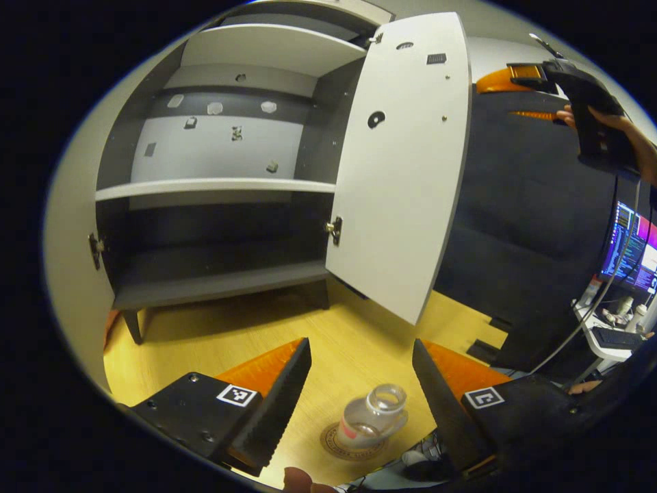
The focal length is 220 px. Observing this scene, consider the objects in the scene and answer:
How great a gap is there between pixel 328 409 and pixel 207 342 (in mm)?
281

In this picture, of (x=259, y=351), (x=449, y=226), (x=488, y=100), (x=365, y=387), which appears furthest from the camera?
(x=488, y=100)

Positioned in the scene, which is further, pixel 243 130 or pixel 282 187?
pixel 243 130

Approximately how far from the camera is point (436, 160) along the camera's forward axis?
233 millimetres

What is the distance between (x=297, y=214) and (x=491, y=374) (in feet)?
1.772

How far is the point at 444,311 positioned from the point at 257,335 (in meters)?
0.481

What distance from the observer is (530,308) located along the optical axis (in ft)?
2.211

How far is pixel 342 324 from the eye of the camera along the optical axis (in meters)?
0.470

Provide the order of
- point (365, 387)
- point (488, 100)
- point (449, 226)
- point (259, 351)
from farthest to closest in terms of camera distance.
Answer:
1. point (488, 100)
2. point (259, 351)
3. point (365, 387)
4. point (449, 226)

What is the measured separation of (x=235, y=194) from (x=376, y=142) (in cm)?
37.3

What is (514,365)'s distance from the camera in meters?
0.784

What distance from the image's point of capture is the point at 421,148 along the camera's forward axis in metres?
0.248

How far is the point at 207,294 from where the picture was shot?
324 mm

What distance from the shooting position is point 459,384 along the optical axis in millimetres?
71

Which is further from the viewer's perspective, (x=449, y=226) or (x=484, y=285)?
(x=484, y=285)

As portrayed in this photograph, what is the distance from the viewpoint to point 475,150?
0.752 m

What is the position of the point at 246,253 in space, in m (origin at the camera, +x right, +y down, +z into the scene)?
(-0.190, 0.018, 0.477)

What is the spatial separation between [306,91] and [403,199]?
550 mm

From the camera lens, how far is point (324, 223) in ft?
1.506

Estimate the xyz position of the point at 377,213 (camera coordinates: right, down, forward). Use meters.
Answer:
(0.074, -0.058, 0.327)

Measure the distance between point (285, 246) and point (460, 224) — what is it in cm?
85.9

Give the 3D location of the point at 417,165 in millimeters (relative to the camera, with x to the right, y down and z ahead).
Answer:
(115, -125, 257)

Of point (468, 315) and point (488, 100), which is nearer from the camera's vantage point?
point (468, 315)
